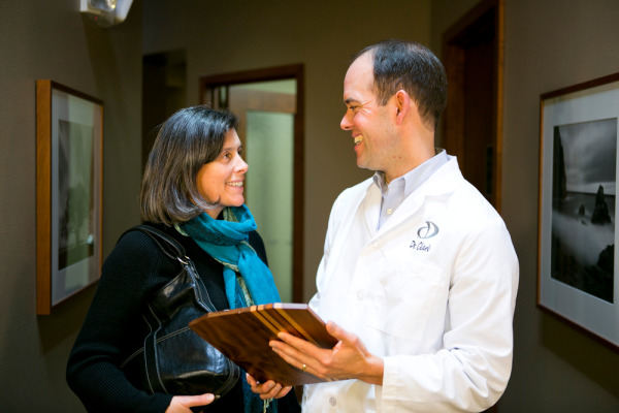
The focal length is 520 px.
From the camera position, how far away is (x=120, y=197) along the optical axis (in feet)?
9.79

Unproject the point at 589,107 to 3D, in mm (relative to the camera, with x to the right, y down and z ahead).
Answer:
(785, -276, 1460)

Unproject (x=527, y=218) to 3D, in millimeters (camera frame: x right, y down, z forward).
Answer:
(808, 44, 1930)

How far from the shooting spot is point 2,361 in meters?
1.64

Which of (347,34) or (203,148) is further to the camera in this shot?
(347,34)

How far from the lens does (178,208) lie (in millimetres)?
1401

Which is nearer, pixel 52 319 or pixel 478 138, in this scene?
pixel 52 319

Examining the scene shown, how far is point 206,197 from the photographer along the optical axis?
1498mm

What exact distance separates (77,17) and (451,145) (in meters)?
2.03

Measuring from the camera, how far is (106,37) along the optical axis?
2.68m

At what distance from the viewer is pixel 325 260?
1541mm

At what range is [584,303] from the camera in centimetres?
150

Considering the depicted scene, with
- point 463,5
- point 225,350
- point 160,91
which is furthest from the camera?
point 160,91

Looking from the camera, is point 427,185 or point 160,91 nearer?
point 427,185

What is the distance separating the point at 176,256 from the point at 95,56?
1.61 metres

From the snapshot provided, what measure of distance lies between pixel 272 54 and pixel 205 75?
690 millimetres

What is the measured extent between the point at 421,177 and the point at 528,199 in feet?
2.52

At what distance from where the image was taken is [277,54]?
152 inches

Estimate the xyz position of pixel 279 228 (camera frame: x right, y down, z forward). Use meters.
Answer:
(-0.28, 0.21, 4.82)

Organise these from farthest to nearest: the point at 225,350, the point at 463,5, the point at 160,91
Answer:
the point at 160,91
the point at 463,5
the point at 225,350

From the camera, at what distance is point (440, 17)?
10.2ft

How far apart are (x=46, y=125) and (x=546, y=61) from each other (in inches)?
69.0

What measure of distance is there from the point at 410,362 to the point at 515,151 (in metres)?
1.23
